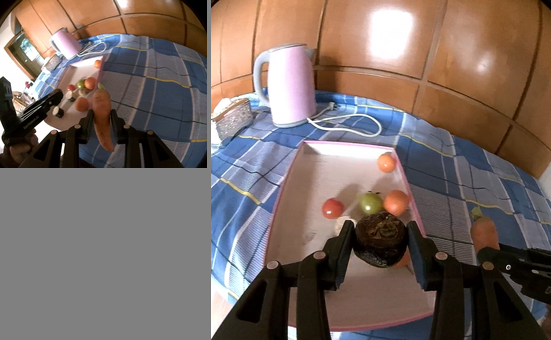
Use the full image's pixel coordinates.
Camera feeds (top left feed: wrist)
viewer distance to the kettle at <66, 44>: 41.8 cm
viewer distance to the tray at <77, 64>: 36.3 cm
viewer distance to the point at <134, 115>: 16.4 cm
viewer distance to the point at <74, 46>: 45.4 cm
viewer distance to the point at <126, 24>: 33.3 cm
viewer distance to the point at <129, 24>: 32.2 cm
